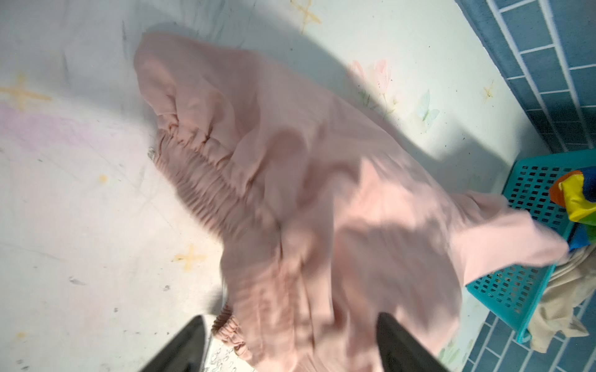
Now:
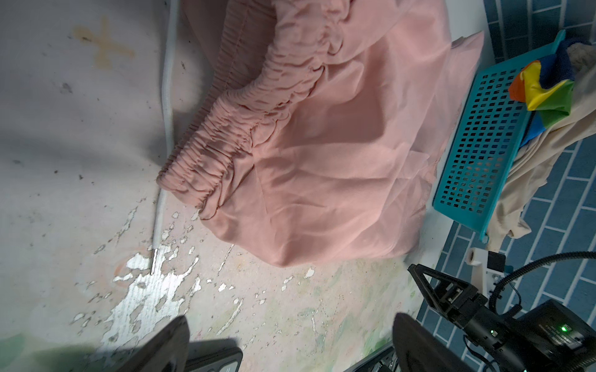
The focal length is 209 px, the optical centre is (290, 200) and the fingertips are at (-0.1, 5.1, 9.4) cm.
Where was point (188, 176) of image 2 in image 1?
[230, 334]
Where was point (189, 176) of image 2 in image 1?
[231, 334]
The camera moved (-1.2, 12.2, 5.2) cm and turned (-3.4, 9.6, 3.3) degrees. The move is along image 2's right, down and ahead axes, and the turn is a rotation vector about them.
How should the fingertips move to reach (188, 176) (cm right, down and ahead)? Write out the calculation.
Same point in image 1: (230, 334)
Lens distortion: small, but non-square pixels can throw off triangulation
Estimated depth ~ 13.6 cm
Right of the camera = (x - centre x) * depth / focal length = (188 - 290) * 13.6 / 209 = -6.6 cm
Down from the camera = (y - centre y) * depth / focal length = (176 - 200) * 13.6 / 209 = -1.6 cm
Offset = (right, down, depth) - fingertips = (-6.6, -1.6, 13.6) - (-0.1, 5.1, 9.4) = (-6.5, -6.7, 4.2) cm
Between the fingers? no
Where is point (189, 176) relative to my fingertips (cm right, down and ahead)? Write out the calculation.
Same point in image 1: (231, 334)
Lens distortion: small, but non-square pixels can throw off triangulation
Estimated depth ~ 13.6 cm
Right of the camera = (x - centre x) * depth / focal length = (189 - 290) * 13.6 / 209 = -6.6 cm
Down from the camera = (y - centre y) * depth / focal length = (176 - 200) * 13.6 / 209 = -1.6 cm
Offset = (right, down, depth) - fingertips = (-6.6, -1.6, 13.6) - (-0.1, 5.1, 9.4) = (-6.5, -6.7, 4.2) cm
Between the fingers? no
